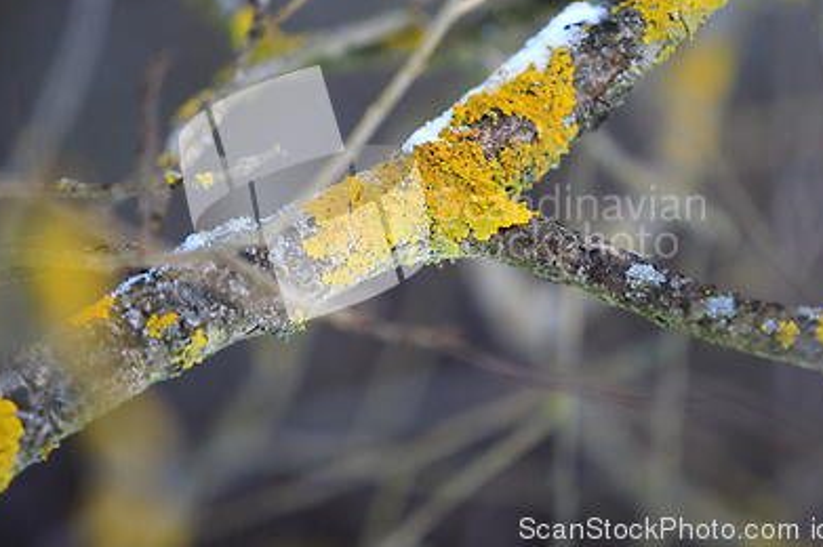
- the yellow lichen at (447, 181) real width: 0.024 m
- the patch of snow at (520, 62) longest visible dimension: 0.058 m
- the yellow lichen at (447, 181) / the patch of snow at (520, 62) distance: 0.035 m
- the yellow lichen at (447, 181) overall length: 0.066 m
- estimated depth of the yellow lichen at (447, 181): 0.144 m
